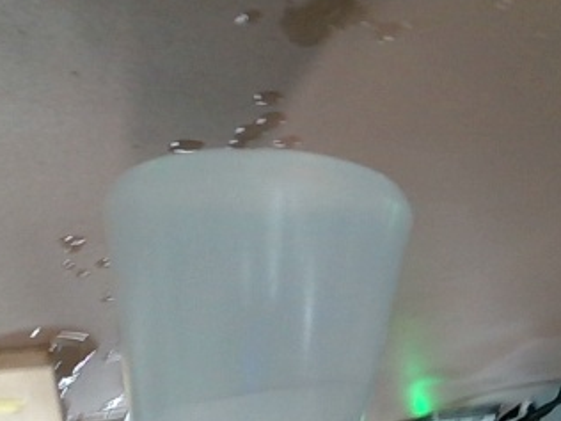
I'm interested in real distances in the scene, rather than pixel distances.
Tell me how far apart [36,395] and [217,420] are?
0.438m

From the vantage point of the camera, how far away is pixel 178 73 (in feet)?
0.771

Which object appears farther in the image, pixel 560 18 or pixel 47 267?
pixel 47 267

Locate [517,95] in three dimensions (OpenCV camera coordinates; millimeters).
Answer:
(97, -47, 283)

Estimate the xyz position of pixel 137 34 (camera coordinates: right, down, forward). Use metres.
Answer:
(-0.044, -0.054, 0.215)

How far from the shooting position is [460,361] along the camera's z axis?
79.8 cm

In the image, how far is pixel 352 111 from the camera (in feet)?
0.896

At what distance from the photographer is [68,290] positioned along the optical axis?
38.9cm

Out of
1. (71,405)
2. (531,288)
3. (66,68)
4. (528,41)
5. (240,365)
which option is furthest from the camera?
(71,405)

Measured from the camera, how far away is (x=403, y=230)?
0.513 ft

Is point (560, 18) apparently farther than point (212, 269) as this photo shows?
Yes

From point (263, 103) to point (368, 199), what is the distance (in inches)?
4.87

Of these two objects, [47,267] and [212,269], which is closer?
[212,269]

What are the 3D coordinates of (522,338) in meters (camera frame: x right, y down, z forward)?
(0.264, 0.140, 0.735)

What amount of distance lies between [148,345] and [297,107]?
0.144m

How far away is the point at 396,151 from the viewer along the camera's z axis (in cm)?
30.9

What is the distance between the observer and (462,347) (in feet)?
2.368

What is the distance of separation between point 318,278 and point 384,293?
0.021m

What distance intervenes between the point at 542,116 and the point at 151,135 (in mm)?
169

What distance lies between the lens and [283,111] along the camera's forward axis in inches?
10.44

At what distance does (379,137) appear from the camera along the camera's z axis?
29.5 cm

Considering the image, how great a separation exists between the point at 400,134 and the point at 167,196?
0.175 m

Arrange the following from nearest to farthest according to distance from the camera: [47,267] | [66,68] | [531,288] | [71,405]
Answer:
[66,68], [47,267], [531,288], [71,405]
